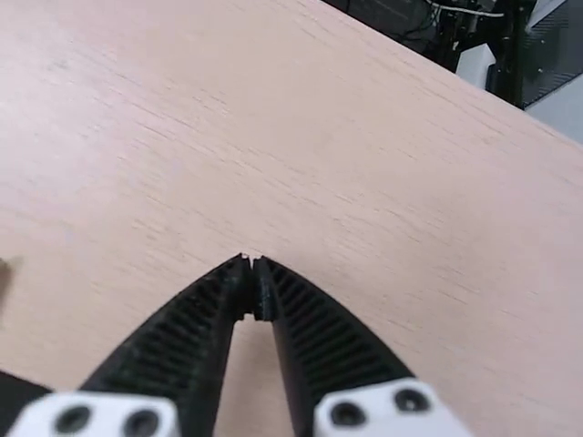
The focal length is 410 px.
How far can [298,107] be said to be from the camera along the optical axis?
0.174 metres

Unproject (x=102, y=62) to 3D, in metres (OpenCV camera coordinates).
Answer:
(-0.073, -0.060, 0.164)

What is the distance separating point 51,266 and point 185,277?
1.71 inches

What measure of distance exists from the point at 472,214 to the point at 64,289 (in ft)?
0.528

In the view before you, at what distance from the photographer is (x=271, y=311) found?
0.115 metres

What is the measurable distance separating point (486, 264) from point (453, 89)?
8.5cm

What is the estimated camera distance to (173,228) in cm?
15.1

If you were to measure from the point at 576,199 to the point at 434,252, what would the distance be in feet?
0.279

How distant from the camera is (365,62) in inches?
7.55

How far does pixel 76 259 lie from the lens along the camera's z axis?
140mm

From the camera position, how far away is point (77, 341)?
0.133 m

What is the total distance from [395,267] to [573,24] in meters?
0.981

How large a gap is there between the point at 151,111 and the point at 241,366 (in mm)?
102

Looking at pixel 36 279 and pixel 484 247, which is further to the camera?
pixel 484 247

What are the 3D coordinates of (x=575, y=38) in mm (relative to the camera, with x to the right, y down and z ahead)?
(582, -351, 827)

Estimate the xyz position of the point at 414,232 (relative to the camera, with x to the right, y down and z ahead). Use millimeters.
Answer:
(53, 8, 170)

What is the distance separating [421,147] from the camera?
18.4 cm

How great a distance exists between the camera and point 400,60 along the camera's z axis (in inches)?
7.78

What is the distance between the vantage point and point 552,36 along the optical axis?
904 mm

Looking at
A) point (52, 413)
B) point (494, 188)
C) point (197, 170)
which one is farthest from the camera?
point (494, 188)

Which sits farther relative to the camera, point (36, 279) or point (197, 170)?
point (197, 170)

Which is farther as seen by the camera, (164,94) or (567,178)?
(567,178)

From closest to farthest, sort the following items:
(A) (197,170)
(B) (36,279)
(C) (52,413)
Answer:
(C) (52,413), (B) (36,279), (A) (197,170)
